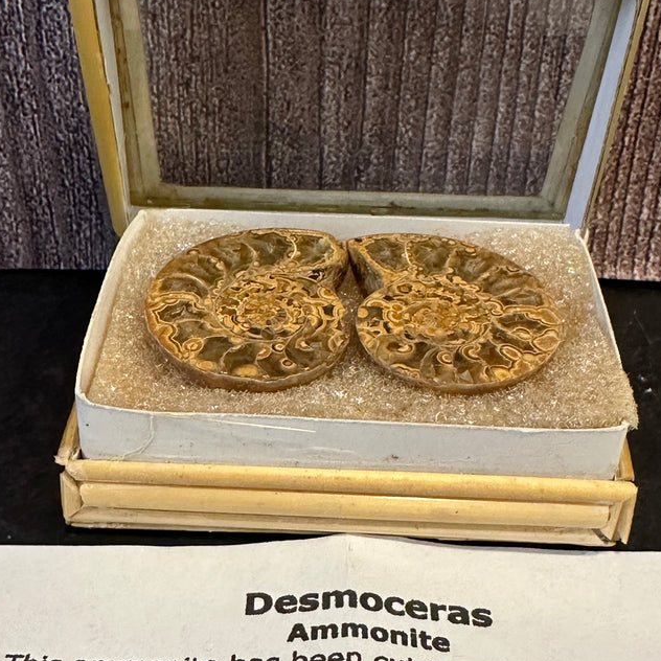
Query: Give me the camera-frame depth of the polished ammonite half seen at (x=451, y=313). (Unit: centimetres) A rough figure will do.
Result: approximately 27 cm
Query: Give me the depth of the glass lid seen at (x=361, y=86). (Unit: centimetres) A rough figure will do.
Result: approximately 29 cm
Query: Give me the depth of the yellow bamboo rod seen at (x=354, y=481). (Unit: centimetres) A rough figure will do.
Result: approximately 25 cm
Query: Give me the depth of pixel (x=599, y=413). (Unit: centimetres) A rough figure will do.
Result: approximately 26 cm
